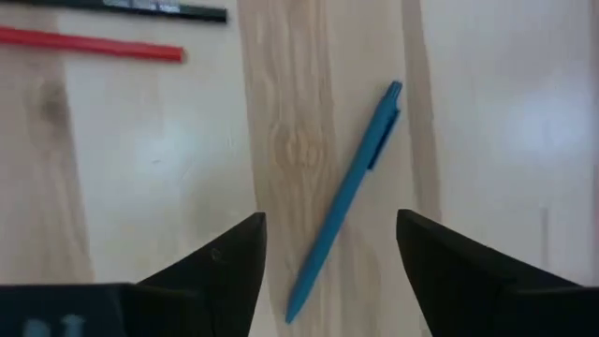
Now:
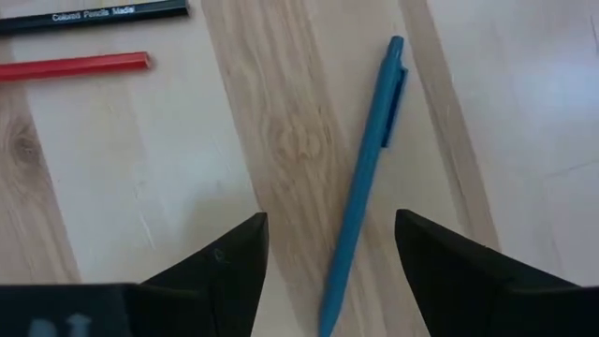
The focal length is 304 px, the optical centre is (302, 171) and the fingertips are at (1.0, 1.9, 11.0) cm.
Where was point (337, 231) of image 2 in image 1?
[318, 230]
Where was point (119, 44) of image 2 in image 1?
[158, 34]
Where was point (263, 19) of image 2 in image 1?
[289, 38]
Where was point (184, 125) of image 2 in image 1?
[204, 117]
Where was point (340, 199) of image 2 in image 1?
[325, 205]
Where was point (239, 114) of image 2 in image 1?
[253, 117]
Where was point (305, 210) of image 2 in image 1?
[294, 208]
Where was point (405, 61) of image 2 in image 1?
[400, 102]
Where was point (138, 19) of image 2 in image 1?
[179, 16]
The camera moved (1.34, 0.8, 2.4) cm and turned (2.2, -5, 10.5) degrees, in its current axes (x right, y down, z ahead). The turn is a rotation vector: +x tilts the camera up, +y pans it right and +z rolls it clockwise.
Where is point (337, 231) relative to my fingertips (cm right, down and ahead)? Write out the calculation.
Same point in image 1: (318, 230)
Lens distortion: small
Without the rotation = (318, 230) rotated by (-2.2, 5, -10.5) degrees = (357, 236)
Parallax in x = 357 - 337 = 20 px
Pixels from centre = 357 - 302 = 55 px
Depth = (focal length × move right - pixels from centre × move ahead) / parallax = (304 × 1.34 - 55 × 2.4) / 20 = (407.36 - 132) / 20 = 275.36 / 20 = 13.8 cm
Right of the camera = (x - centre x) × depth / focal length = (337 - 302) × 13.8 / 304 = 1.6 cm
Down from the camera = (y - centre y) × depth / focal length = (231 - 171) × 13.8 / 304 = 2.7 cm
From the fingertips = (right, down, depth) - fingertips = (1.6, 2.7, 13.8) - (1.0, 1.9, 11.0) = (0.6, 0.8, 2.8) cm
Between the fingers? no
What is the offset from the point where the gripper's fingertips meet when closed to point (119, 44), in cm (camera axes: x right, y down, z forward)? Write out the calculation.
Same point in image 1: (158, 34)
Lens distortion: small
Without the rotation = (158, 34) rotated by (-2.2, 5, -10.5) degrees = (171, 77)
Parallax in x = 171 - 119 = 52 px
Pixels from centre = 171 - 302 = -131 px
Depth = (focal length × move right - pixels from centre × move ahead) / parallax = (304 × 1.34 - (-131) × 2.4) / 52 = (407.36 - (-314.4)) / 52 = 721.76 / 52 = 13.9 cm
Right of the camera ≈ -8.5 cm
Down from the camera ≈ -5.9 cm
From the fingertips = (right, down, depth) - fingertips = (-8.5, -5.9, 13.9) - (1.0, 1.9, 11.0) = (-9.5, -7.8, 2.9) cm
Between the fingers? no
